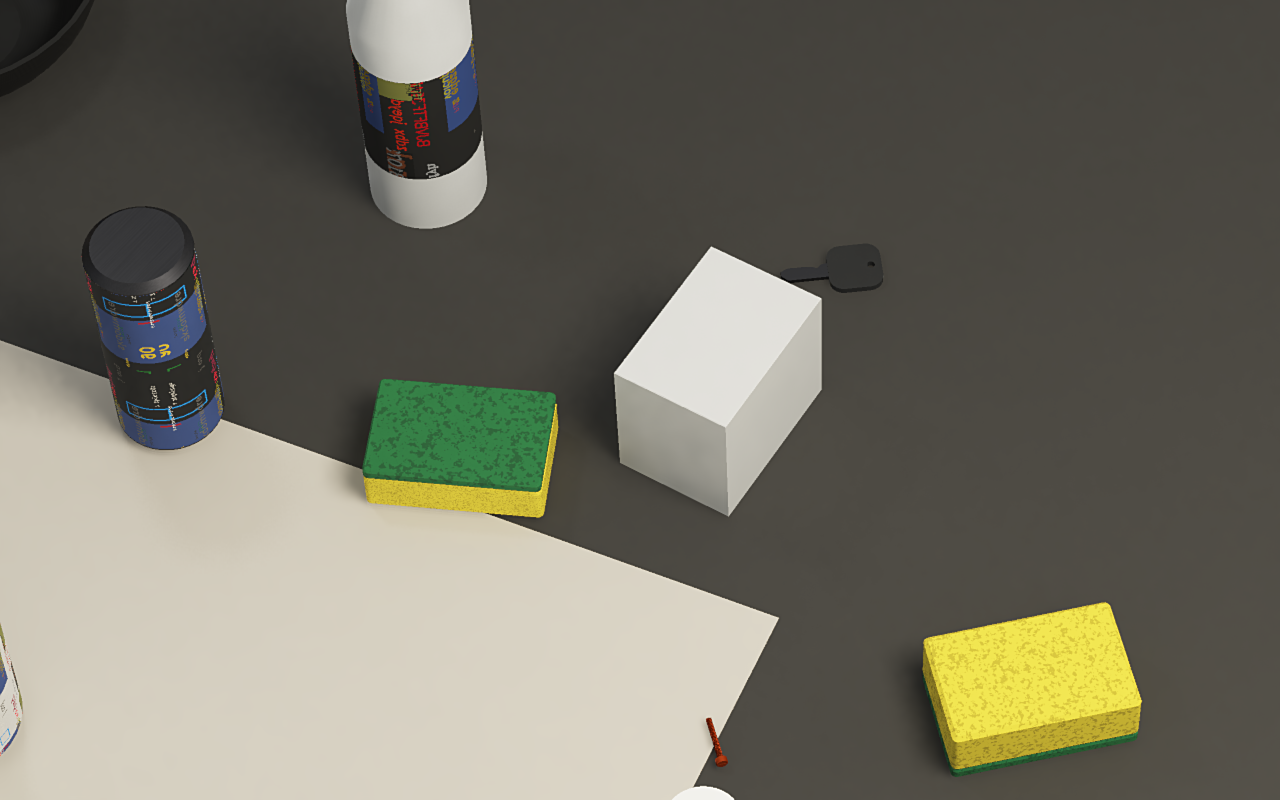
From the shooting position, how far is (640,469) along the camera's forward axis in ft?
6.890

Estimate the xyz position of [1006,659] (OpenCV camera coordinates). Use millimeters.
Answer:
(169, 120, 1993)

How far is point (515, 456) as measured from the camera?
207.6 cm

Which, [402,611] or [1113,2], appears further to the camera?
[1113,2]

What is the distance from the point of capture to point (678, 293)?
2.072m

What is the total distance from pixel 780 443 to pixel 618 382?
0.335 feet

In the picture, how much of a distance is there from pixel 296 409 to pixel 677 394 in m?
0.211

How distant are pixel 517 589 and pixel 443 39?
268mm

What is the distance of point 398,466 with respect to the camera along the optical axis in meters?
2.075

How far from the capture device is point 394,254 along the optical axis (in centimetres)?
218.7

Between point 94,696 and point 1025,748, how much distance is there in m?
0.439

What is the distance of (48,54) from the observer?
2209 mm

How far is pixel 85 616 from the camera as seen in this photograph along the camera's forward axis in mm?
2065

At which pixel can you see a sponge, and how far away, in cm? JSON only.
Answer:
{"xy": [460, 447], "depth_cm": 208.0}

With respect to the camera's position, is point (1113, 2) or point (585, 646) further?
point (1113, 2)

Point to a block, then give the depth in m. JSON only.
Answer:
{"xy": [719, 380], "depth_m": 2.041}

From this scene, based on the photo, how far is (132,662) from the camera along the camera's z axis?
2.049m

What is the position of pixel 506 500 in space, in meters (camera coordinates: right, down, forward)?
(-0.064, 0.048, 2.078)
